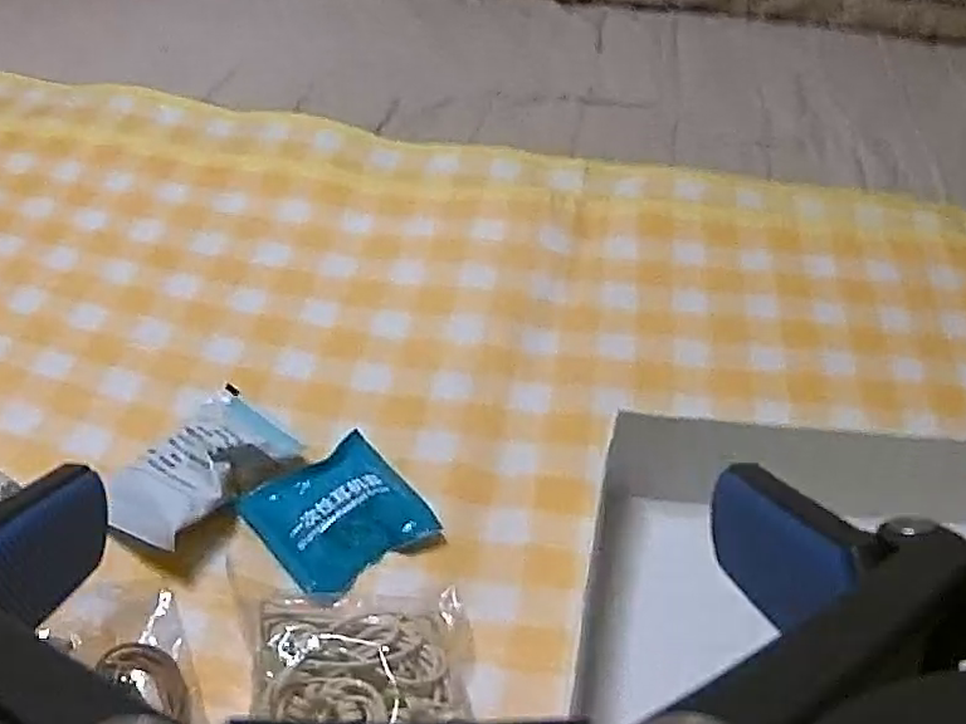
The blue sachet at (344,509) is approximately 64 mm in width.
The blue sachet at (344,509) lies at roughly 377 mm from the camera.
